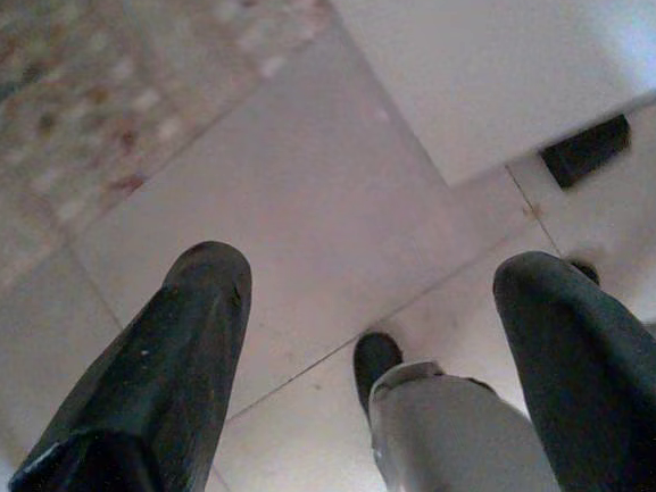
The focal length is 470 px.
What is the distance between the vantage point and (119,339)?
6.8 cm

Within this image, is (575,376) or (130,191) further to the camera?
(130,191)

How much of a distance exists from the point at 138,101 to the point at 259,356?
14.75 inches

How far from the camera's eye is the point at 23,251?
0.626 m

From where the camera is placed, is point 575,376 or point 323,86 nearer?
point 575,376

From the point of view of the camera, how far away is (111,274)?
2.066ft

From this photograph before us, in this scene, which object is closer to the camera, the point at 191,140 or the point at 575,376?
the point at 575,376

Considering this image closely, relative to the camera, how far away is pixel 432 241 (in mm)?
622

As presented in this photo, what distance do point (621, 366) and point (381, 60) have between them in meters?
0.562

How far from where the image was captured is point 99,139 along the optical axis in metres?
0.623

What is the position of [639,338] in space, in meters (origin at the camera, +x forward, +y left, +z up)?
(0.065, -0.045, -0.013)

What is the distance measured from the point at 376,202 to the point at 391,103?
5.23 inches

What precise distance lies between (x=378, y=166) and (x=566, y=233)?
27.4 centimetres

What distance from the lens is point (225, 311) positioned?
0.081m

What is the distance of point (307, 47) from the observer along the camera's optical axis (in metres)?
0.617

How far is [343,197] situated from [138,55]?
0.329 m

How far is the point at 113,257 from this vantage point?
62.9 cm

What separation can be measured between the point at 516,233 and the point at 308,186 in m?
0.289

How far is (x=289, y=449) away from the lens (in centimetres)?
62.9

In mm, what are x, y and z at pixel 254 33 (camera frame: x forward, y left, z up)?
(618, 98, 282)

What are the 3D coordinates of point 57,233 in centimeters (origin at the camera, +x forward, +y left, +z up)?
(62.6, 35.8, 1.7)
